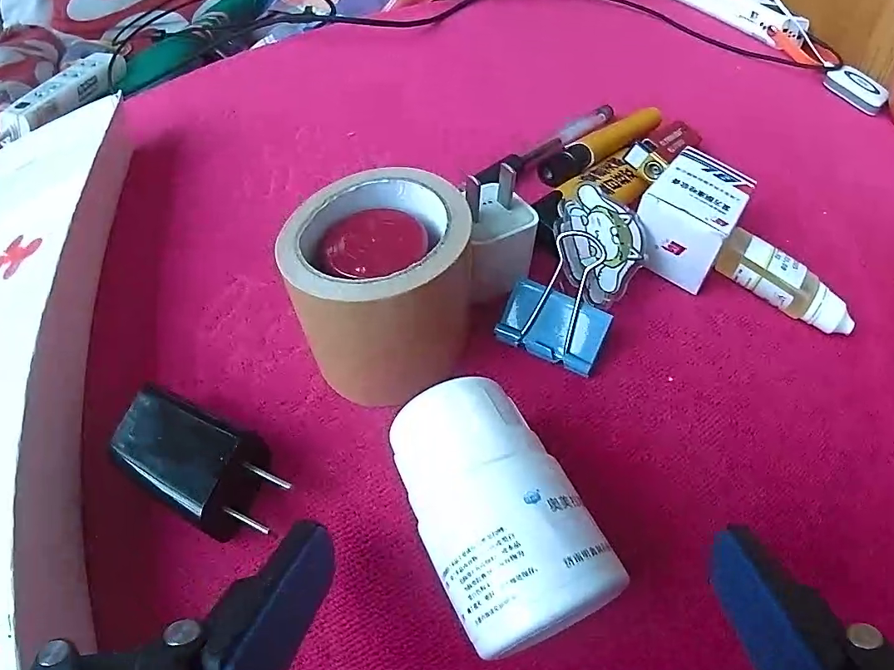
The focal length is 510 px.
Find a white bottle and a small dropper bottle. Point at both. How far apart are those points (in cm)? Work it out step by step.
White bottle: at (525, 564), depth: about 9.1 cm
Small dropper bottle: at (746, 259), depth: about 17.3 cm
Difference in the image plane: about 11.7 cm
Depth difference = 17.3 - 9.1 = 8.2 cm
Straight-line distance = sqrt(difference in the image plane^2 + depth difference^2) = sqrt(11.7^2 + 8.2^2) = 14.3 cm
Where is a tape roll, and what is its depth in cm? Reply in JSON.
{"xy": [382, 338], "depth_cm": 11.9}
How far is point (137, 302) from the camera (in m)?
0.15
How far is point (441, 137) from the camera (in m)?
0.22
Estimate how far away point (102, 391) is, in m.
0.13
